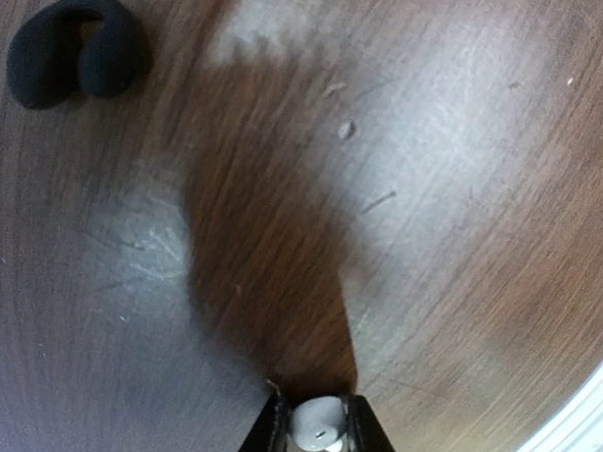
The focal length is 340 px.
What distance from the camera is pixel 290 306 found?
0.262ft

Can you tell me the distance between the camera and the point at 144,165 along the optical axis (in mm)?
65

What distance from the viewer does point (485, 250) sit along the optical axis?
0.079 metres

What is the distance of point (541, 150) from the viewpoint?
69 millimetres

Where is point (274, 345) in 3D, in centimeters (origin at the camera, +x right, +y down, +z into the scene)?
(-0.7, 3.1, 8.4)

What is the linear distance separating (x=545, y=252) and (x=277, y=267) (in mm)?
75

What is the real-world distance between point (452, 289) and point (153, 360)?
0.083 meters

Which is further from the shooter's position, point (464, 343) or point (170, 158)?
point (464, 343)

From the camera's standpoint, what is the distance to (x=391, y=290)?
0.081m

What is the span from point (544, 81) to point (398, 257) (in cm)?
5.6

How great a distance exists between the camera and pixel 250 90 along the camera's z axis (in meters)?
0.061

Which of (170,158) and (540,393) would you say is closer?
(170,158)

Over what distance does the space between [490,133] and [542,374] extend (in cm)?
10.2

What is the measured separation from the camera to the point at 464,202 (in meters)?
0.073

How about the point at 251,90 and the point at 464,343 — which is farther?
the point at 464,343

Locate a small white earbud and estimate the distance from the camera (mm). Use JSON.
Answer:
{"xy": [317, 425], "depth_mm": 83}

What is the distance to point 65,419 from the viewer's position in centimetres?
9.4

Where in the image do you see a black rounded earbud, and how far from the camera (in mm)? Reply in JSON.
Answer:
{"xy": [75, 61], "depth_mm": 51}

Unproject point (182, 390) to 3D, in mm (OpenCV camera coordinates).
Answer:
(-35, 48, 89)
